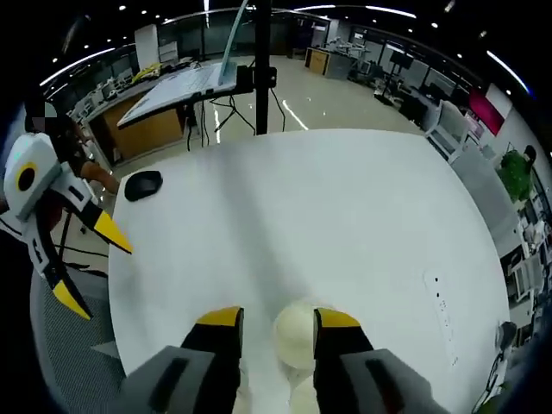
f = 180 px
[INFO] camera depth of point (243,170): 36 centimeters.
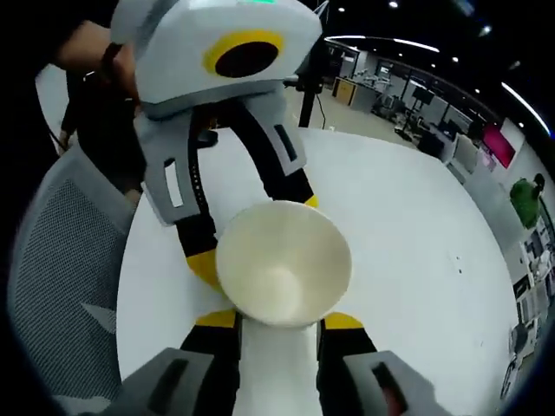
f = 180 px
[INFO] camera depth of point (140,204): 24 centimeters.
